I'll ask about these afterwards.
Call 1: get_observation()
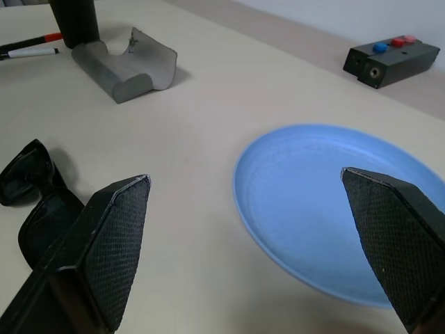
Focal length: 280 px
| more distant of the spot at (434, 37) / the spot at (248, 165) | the spot at (434, 37) |
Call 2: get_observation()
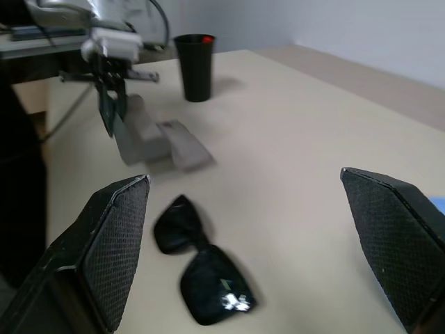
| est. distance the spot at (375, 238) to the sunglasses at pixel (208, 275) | 18 centimetres |
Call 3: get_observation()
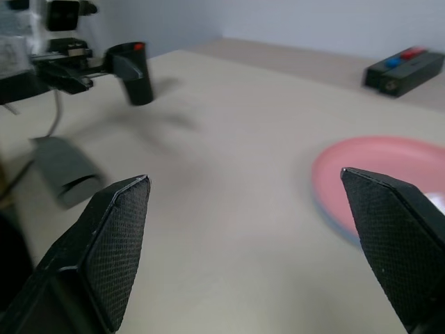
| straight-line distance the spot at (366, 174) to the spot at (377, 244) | 2 centimetres |
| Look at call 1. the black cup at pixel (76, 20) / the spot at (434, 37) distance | 62 centimetres |
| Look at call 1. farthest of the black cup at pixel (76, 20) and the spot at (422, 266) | the black cup at pixel (76, 20) |
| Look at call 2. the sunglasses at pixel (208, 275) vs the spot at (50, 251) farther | the sunglasses at pixel (208, 275) |
